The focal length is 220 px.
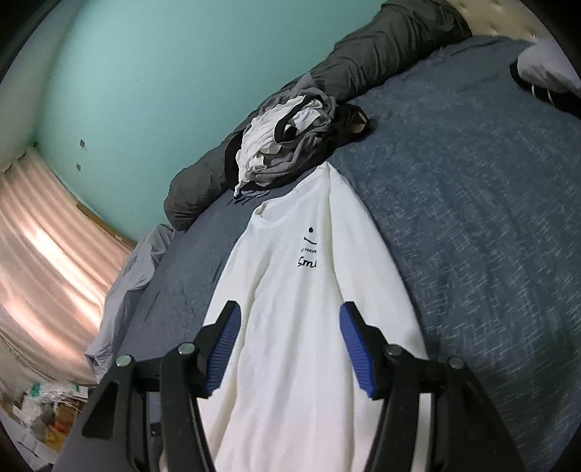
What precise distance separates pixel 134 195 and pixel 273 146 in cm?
145.5

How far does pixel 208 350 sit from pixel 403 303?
0.166m

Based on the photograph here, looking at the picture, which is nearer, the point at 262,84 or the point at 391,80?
the point at 391,80

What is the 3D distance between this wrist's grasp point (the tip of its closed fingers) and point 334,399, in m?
0.103

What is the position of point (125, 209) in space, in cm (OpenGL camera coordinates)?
(-142.1, 34.6, -151.4)

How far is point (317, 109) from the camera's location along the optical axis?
55.7 centimetres

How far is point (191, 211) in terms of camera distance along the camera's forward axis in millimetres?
1056

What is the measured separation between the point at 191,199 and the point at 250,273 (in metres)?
0.806

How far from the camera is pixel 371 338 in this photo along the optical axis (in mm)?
86

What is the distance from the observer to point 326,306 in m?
0.235

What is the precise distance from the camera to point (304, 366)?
206 millimetres

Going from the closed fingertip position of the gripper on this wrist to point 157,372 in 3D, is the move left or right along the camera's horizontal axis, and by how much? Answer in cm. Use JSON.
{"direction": "left", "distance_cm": 5.3}

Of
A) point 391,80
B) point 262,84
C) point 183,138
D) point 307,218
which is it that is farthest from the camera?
point 183,138

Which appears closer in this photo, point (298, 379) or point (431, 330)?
point (431, 330)

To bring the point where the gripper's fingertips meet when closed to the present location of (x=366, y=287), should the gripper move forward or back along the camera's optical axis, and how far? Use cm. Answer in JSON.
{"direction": "forward", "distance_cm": 8.3}

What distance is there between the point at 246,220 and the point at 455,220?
1.641 feet

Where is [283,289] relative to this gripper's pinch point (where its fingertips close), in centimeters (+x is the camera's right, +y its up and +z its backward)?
(-1.1, -1.8, -17.5)

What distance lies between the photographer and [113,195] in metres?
1.407

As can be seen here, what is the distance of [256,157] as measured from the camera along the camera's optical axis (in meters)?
0.589

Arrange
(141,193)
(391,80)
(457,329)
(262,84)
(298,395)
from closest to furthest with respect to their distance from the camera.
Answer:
(457,329), (298,395), (391,80), (262,84), (141,193)

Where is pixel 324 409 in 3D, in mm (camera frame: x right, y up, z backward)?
(29, -139, -157)

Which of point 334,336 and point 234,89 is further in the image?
point 234,89

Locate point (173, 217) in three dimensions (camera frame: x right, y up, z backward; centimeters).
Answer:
(-62.5, 17.3, -107.5)

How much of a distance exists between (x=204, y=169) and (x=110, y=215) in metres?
1.413

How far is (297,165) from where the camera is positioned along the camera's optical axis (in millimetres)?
548

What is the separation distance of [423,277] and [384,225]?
9.5cm

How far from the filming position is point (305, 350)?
0.713ft
